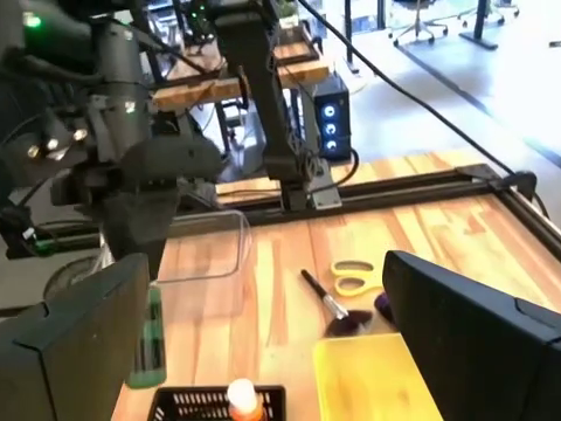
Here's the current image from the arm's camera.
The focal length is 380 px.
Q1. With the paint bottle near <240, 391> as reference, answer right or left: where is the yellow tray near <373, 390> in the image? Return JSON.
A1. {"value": "right"}

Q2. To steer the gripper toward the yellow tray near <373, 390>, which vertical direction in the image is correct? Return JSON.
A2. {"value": "down"}

